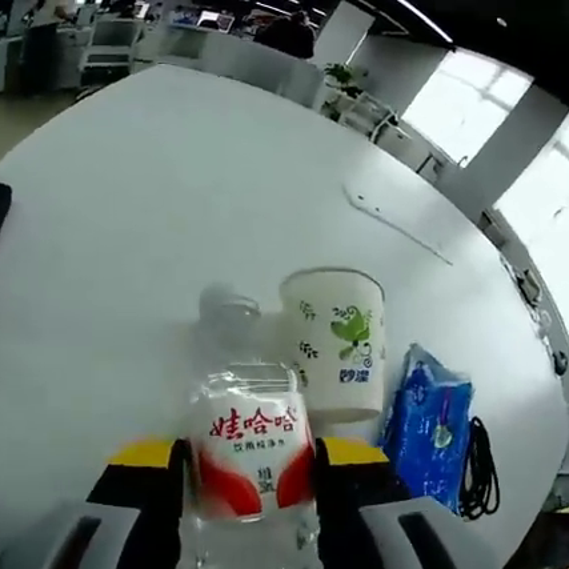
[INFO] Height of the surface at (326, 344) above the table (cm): 4.8
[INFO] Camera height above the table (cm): 14.9
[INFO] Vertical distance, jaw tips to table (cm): 2.6
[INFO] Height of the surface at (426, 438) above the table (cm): 2.3
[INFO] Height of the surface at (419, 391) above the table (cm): 2.5
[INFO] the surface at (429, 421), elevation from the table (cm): 2.4
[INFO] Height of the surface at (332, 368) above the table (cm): 4.8
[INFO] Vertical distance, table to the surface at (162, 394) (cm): 0.0
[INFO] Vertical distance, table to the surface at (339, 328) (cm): 5.4
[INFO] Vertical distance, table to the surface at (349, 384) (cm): 5.1
